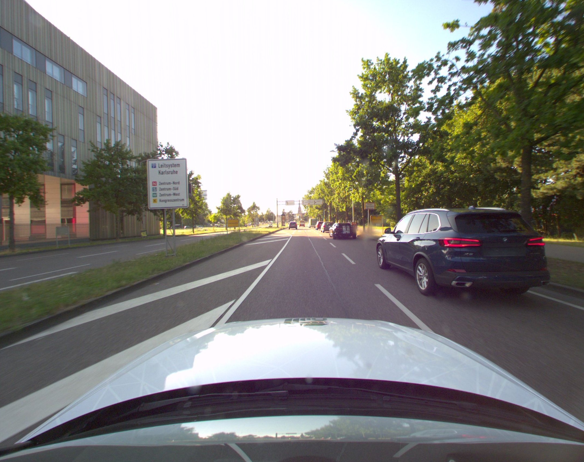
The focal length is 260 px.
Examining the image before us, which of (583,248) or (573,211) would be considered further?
(573,211)

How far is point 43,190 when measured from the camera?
19.8 meters

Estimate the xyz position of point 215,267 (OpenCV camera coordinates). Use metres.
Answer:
(-2.56, 1.22, 9.05)

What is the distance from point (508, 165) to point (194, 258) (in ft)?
69.4

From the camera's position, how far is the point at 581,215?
17076 millimetres

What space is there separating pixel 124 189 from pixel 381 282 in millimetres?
35908

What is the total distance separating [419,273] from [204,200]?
4855 cm

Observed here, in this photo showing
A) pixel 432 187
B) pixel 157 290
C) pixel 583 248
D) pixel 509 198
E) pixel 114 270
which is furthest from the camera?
pixel 432 187

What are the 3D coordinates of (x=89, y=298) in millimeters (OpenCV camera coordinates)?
(-3806, 1239, 5176)

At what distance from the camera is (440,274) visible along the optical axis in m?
4.60

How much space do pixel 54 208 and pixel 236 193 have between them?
1673 inches

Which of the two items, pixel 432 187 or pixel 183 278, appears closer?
pixel 183 278

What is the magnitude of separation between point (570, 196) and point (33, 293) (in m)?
25.0

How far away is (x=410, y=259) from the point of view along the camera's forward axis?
5839 mm

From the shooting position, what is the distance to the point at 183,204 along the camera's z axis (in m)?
10.9

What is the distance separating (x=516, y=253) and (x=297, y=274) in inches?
195

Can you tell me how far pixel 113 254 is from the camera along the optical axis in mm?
15847

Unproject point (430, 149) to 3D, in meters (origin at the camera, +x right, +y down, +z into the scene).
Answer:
(5.54, -3.19, 10.10)

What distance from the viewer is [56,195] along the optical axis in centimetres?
3334

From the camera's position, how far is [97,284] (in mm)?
6091

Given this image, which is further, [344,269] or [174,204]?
[174,204]

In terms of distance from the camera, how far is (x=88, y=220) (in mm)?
33417

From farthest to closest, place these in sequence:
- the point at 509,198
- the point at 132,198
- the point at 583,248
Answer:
the point at 132,198 → the point at 509,198 → the point at 583,248
